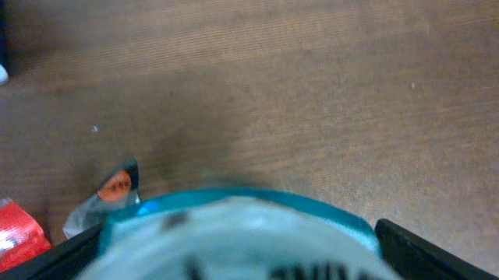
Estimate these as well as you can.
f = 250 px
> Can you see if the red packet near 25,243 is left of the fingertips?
Yes
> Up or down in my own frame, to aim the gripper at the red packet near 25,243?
down
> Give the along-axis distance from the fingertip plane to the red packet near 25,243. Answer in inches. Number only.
1.7
